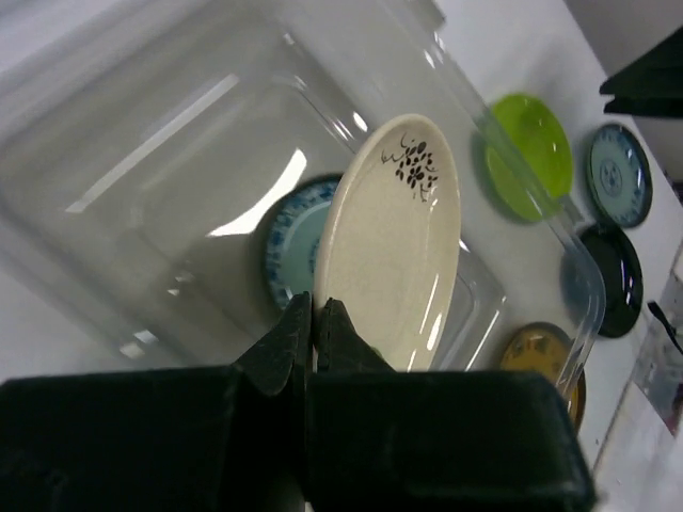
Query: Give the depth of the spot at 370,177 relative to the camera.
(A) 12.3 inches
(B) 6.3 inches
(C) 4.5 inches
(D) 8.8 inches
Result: B
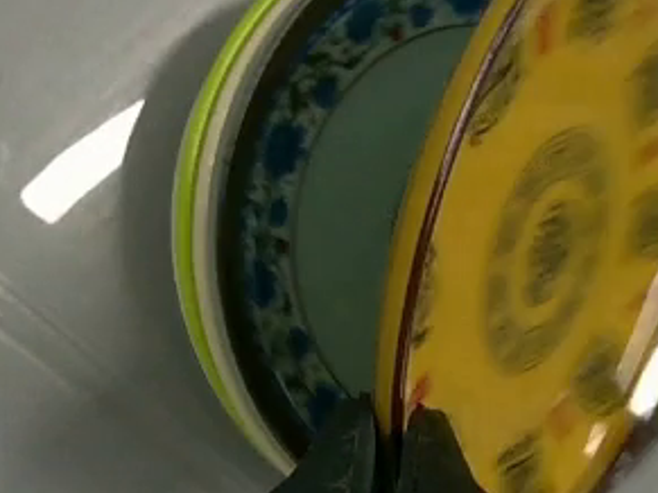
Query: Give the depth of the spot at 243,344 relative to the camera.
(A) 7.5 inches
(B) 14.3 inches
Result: A
